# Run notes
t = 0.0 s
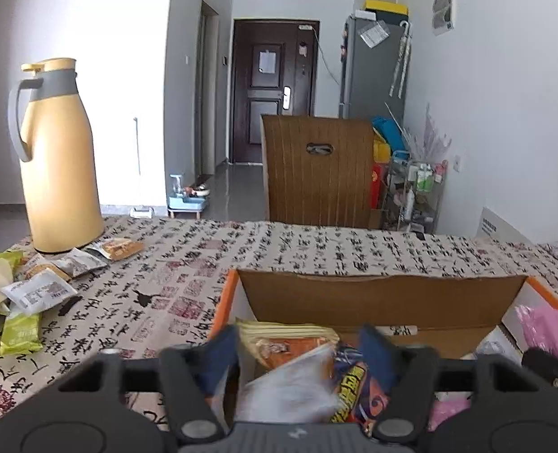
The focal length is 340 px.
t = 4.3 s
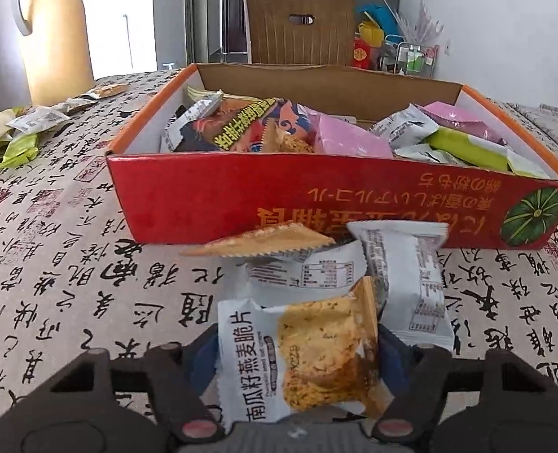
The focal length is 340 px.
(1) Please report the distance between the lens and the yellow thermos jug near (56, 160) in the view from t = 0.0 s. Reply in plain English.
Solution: I'd estimate 0.426 m.
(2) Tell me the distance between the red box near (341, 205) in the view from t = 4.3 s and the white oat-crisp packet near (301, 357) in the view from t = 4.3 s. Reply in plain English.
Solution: Straight line: 0.099 m.
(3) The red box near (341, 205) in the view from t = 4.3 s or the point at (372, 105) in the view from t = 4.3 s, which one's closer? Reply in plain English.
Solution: The red box near (341, 205) in the view from t = 4.3 s is closer.
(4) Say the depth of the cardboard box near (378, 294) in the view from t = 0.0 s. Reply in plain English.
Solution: About 0.310 m.
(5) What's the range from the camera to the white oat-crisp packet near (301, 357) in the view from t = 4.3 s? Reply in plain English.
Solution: Around 0.119 m.
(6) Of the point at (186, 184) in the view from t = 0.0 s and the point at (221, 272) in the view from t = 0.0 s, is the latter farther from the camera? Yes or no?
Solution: no
